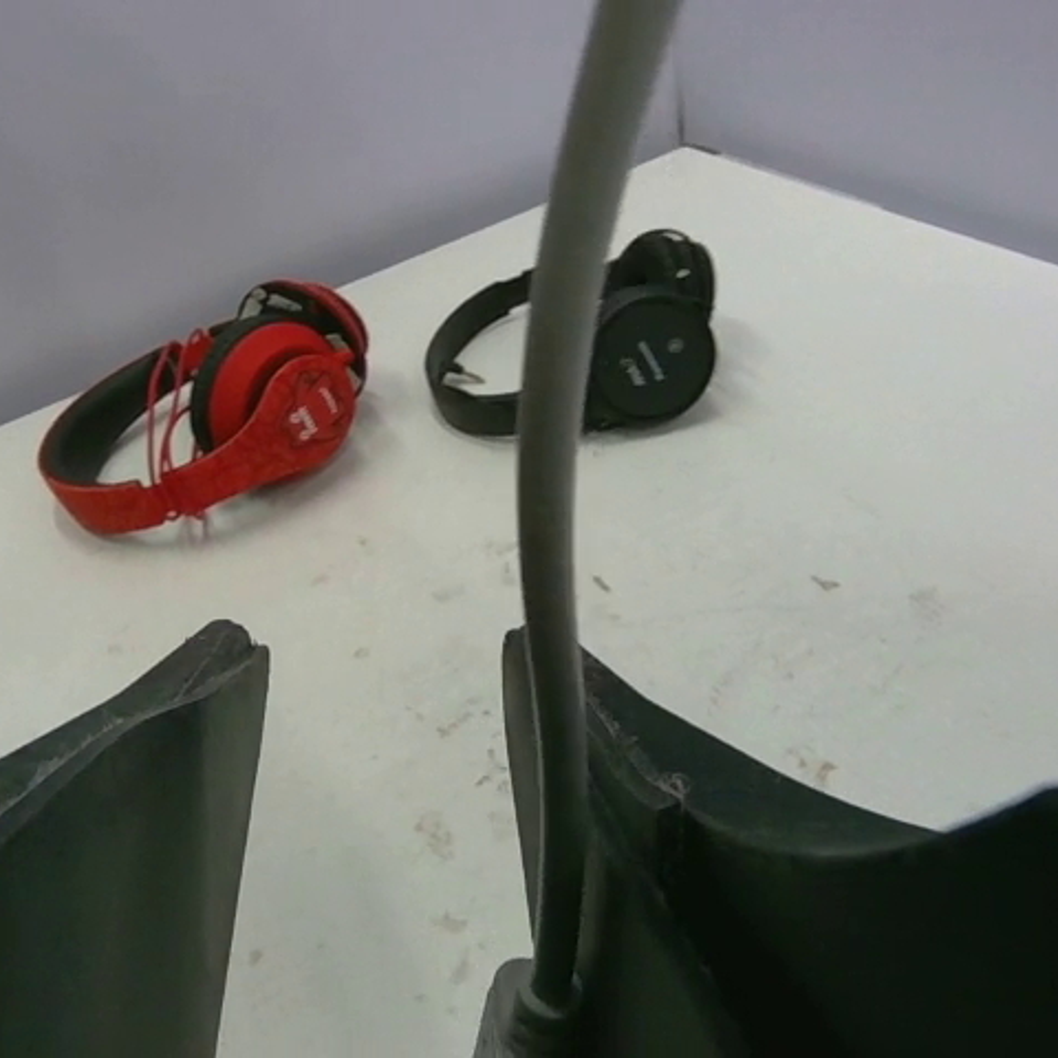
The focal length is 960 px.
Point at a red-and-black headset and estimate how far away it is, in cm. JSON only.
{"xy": [274, 364], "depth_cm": 49.3}
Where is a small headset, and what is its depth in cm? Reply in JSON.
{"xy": [657, 353], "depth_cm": 48.1}
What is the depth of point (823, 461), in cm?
45.7
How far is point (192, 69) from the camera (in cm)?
64.4
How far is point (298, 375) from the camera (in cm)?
49.2
